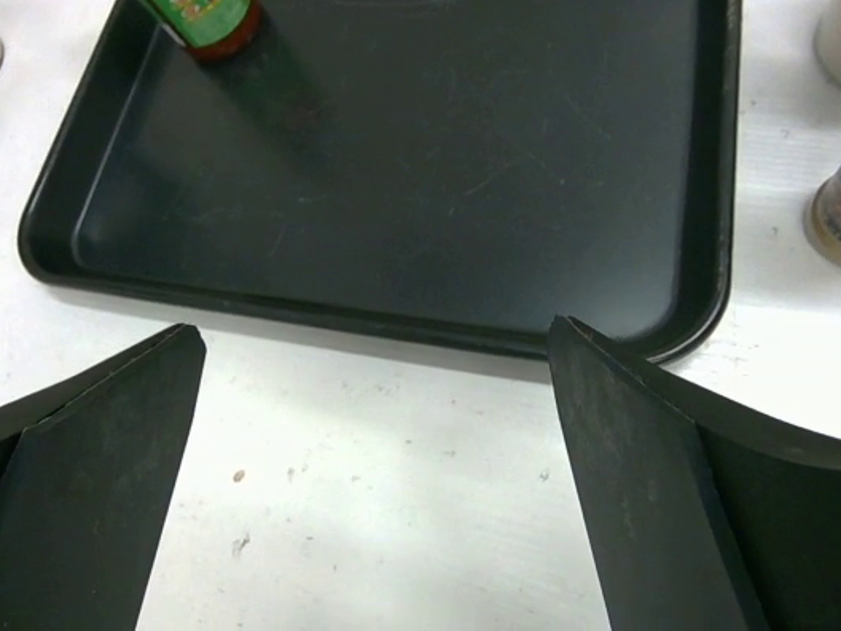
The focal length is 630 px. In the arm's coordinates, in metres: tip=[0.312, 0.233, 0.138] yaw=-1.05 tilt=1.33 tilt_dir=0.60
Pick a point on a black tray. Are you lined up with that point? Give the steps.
Black tray: at (467, 141)
Spot straight below the gripper: (473, 421)
Error right in the image ≈ 0.007 m
Error up in the image ≈ 0.129 m
Image right, in the arm's axes = (cos(yaw), sin(yaw)) = (cos(-1.05), sin(-1.05)) = (0.498, -0.867)
Image up, in the arm's axes = (-sin(yaw), cos(yaw)) = (0.867, 0.498)
Move = error right × image right + error up × image up = 0.007 × (0.498, -0.867) + 0.129 × (0.867, 0.498) = (0.115, 0.058) m
New position = tip + move = (0.312, 0.233) + (0.115, 0.058) = (0.427, 0.291) m
Distance to move = √(0.115² + 0.058²) = 0.129 m
Lined up (within 0.02 m)? 0.129 ≥ 0.02, so no
